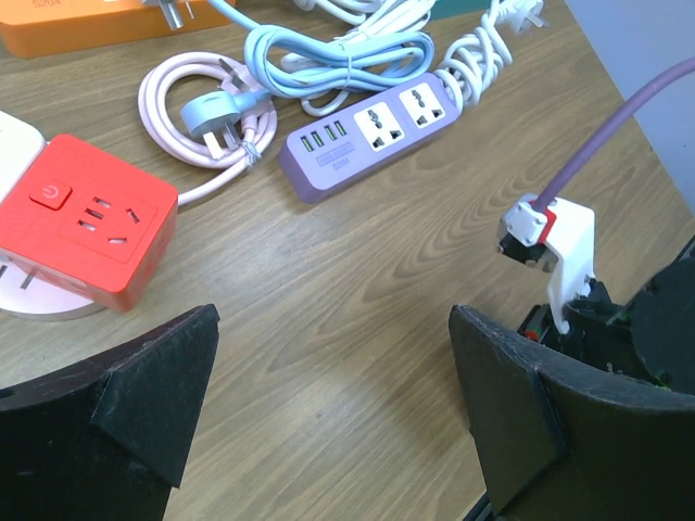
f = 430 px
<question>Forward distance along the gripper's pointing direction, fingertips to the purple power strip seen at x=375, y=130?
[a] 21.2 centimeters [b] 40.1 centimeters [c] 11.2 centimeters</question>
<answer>[a] 21.2 centimeters</answer>
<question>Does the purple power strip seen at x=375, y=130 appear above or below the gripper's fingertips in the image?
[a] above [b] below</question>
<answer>[a] above</answer>
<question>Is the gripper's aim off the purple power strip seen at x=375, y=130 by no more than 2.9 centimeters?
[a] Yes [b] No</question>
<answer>[b] No</answer>
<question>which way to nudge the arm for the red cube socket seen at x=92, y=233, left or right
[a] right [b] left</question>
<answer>[b] left</answer>
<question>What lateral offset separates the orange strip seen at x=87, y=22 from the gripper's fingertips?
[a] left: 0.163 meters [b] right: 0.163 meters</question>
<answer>[a] left: 0.163 meters</answer>
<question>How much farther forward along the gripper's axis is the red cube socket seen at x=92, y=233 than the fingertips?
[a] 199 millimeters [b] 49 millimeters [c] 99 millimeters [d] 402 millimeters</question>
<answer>[b] 49 millimeters</answer>
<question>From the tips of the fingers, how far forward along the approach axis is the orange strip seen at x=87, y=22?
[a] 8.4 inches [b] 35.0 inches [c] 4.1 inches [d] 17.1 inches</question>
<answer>[a] 8.4 inches</answer>
